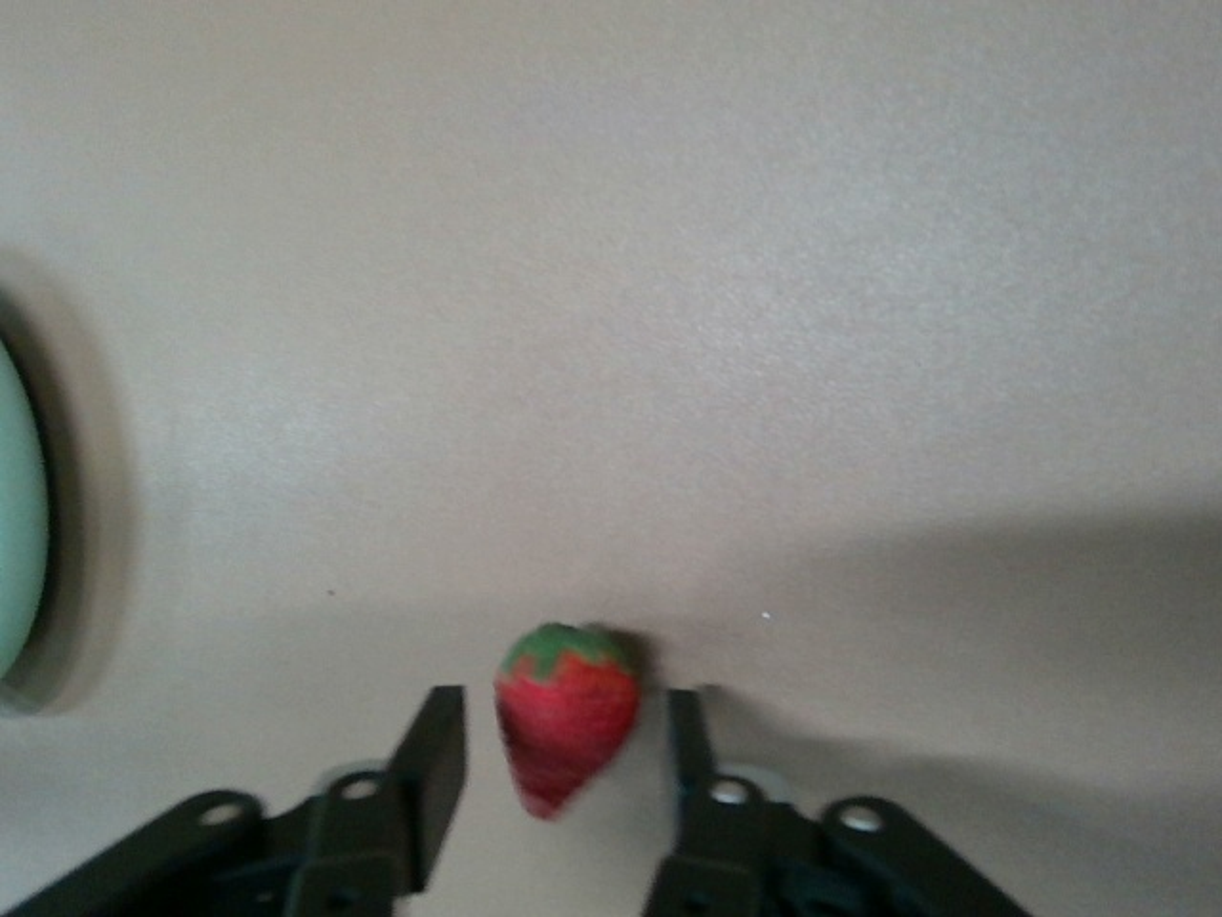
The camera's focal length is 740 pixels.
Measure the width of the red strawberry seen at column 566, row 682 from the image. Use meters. 0.032
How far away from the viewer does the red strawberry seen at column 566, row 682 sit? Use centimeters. 14.8
